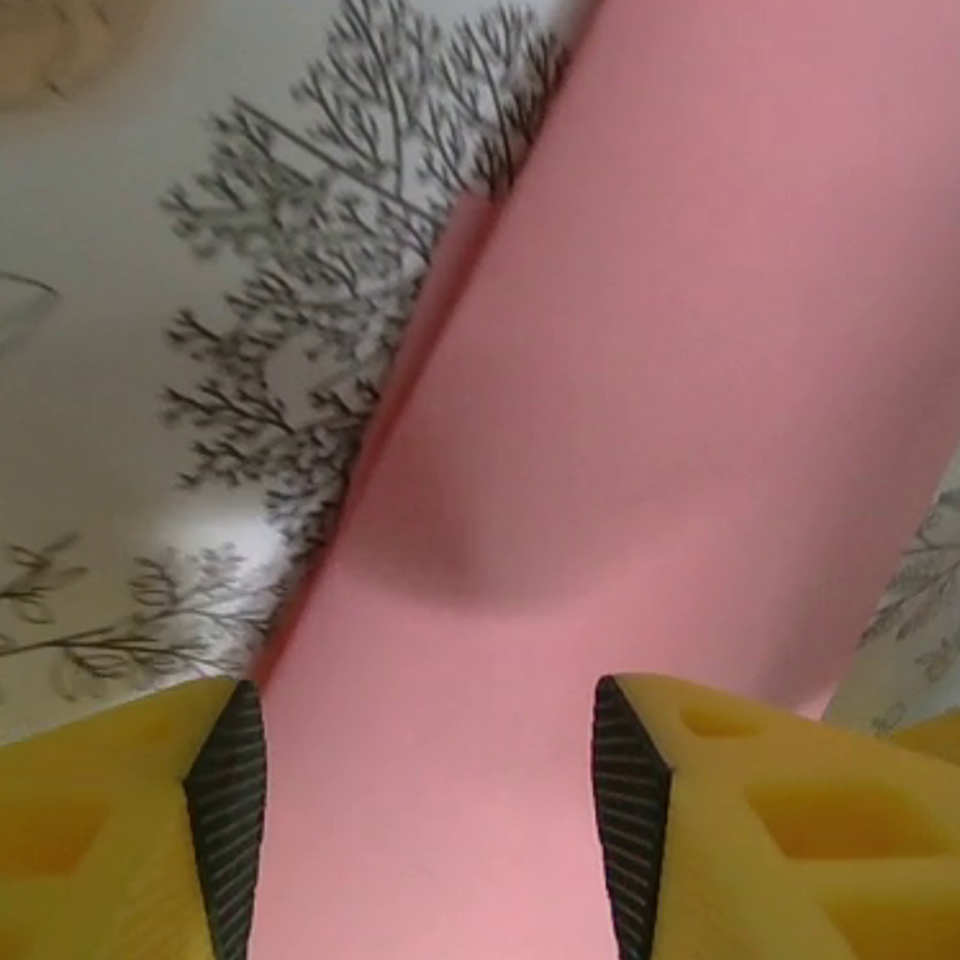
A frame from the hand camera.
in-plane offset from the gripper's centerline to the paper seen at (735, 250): right: 4 cm, up: 3 cm
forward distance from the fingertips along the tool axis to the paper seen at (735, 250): 4 cm
